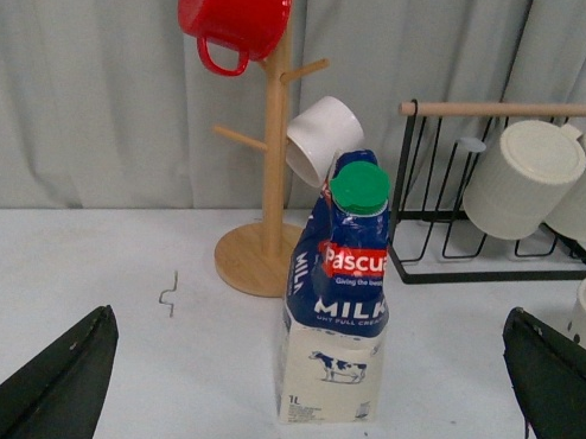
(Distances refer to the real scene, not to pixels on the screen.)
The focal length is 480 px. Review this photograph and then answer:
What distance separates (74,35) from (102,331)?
45.2cm

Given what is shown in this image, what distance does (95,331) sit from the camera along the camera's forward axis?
0.087 m

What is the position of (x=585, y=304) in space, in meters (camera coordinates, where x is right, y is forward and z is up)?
(0.215, 0.365, -0.062)

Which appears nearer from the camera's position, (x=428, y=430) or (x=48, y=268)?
(x=428, y=430)

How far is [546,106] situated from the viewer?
19.48 inches

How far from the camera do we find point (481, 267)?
21.54 inches

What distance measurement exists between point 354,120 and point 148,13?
0.228 meters

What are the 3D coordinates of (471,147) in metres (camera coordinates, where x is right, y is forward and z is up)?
(0.160, 0.437, 0.065)

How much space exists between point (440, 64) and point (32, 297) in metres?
0.498

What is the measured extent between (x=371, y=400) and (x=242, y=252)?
0.223m

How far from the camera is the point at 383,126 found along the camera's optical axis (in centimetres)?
55.7

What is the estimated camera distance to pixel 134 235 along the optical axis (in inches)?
21.99

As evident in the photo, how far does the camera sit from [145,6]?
17.72 inches

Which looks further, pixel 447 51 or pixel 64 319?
pixel 447 51

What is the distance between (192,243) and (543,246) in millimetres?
415

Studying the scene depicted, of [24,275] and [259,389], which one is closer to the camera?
[259,389]

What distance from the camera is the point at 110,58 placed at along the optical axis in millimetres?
472

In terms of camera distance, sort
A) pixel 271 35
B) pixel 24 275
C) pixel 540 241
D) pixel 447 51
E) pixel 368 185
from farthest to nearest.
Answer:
pixel 540 241, pixel 447 51, pixel 24 275, pixel 271 35, pixel 368 185

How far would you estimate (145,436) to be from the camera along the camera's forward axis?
343 mm

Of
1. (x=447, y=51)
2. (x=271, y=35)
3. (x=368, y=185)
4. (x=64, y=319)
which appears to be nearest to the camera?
(x=368, y=185)

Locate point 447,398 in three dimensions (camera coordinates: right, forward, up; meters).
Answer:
(0.125, 0.395, -0.145)

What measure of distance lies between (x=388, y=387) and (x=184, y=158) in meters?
0.334

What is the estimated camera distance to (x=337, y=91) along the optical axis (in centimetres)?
51.8
